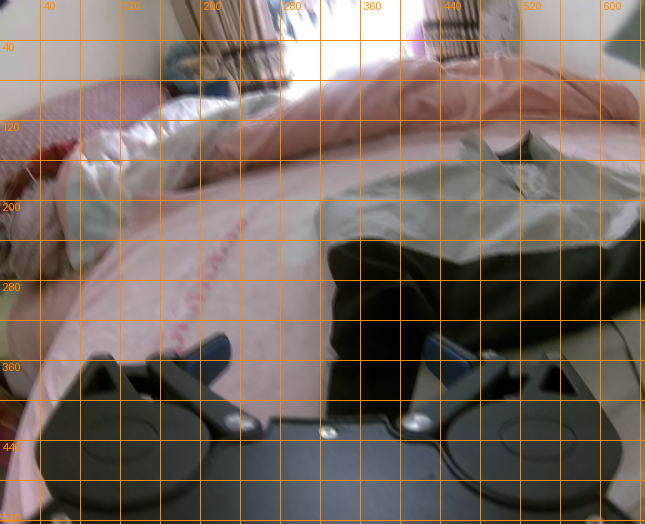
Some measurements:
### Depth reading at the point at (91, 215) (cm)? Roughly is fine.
46

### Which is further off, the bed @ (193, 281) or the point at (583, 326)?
bed @ (193, 281)

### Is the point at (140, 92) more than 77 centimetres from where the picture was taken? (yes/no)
yes

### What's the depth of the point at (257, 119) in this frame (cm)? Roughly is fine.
60

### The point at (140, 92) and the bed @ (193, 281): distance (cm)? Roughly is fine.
163

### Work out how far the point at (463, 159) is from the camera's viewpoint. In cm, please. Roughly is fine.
36

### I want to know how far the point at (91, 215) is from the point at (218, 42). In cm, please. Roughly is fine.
195

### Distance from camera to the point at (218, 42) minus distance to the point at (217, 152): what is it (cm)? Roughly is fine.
103

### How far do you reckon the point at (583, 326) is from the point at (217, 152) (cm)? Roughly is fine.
67

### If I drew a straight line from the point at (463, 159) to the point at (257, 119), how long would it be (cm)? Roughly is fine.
46

